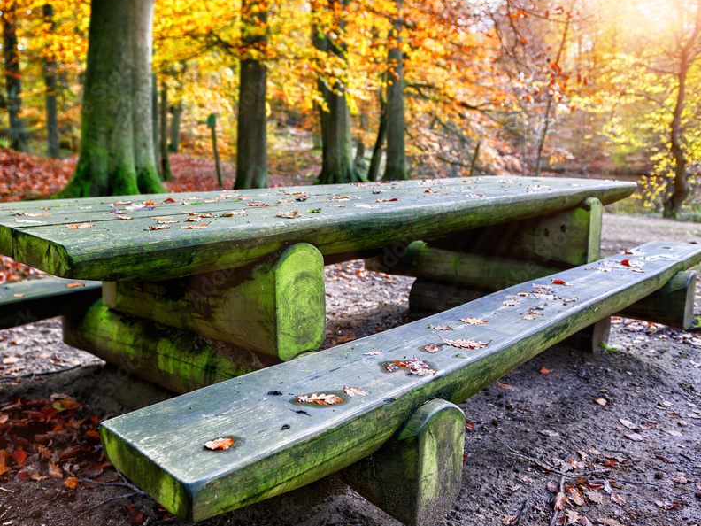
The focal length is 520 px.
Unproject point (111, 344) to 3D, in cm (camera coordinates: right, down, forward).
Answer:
(-127, 44, 273)

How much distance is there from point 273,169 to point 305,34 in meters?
6.19

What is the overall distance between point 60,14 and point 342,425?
13904mm

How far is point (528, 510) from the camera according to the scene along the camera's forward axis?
2.08 metres

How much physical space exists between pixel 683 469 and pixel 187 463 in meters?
2.25

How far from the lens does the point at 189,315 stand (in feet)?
7.52

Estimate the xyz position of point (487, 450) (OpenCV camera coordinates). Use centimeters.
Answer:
(63, 87, 249)

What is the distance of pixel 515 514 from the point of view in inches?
80.8

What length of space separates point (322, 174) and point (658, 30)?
848 cm

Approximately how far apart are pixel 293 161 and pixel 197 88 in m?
6.98

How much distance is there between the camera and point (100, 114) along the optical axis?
6.04 metres

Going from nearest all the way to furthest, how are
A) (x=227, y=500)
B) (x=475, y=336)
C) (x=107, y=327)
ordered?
(x=227, y=500), (x=475, y=336), (x=107, y=327)

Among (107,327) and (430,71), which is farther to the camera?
(430,71)

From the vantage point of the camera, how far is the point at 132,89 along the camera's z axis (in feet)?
20.4

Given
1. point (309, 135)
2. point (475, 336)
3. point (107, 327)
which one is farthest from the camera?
point (309, 135)

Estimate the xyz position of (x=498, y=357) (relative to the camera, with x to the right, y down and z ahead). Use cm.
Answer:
(50, 32, 180)

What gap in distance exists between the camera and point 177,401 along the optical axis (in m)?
1.34

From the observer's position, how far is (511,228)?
13.9ft

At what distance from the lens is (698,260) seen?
4.06 metres

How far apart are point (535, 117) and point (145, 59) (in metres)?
13.2

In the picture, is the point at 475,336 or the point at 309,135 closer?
the point at 475,336

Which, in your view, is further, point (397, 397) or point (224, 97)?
point (224, 97)

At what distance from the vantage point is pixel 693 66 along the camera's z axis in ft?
41.0
